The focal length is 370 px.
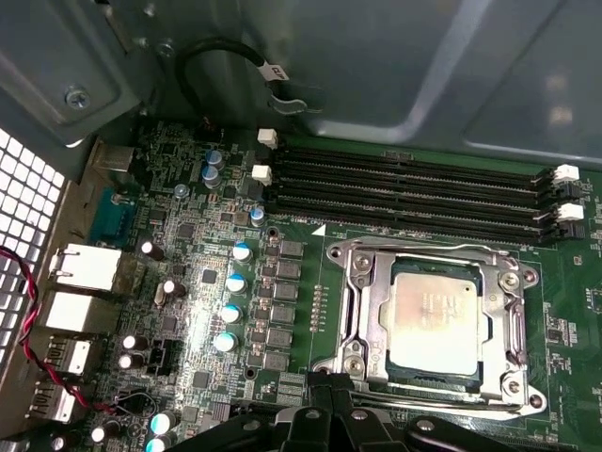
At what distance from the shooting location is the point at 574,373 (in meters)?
0.167

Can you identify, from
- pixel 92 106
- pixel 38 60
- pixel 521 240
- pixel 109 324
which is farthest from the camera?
pixel 521 240

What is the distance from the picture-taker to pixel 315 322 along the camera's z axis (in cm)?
17.2

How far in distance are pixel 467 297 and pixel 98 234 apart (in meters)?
0.173

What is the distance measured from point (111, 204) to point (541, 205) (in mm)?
212

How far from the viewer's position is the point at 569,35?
12.7 cm

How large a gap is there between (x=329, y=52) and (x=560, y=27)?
81mm

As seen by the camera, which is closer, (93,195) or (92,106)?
(92,106)

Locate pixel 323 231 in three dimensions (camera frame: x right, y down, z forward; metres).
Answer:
(0.012, 0.000, 0.186)

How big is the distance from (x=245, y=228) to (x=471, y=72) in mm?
120

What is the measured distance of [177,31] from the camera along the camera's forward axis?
147 millimetres

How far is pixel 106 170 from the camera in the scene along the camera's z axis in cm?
16.9

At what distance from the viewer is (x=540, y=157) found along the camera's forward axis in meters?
0.194

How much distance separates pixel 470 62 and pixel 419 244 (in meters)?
0.081

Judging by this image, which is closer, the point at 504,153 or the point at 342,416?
the point at 342,416

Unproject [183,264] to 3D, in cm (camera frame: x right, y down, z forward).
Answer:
(-5.6, 1.6, 18.0)

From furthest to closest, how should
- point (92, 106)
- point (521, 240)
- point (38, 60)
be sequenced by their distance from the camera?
point (521, 240) > point (92, 106) > point (38, 60)

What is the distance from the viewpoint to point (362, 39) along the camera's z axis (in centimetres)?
14.4

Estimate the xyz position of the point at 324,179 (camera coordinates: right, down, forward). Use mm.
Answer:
(13, -27, 191)

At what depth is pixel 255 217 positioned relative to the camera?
0.178m

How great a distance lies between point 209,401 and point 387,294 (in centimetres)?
9.2

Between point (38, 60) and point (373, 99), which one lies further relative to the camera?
point (373, 99)

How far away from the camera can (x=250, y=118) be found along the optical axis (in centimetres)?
19.7
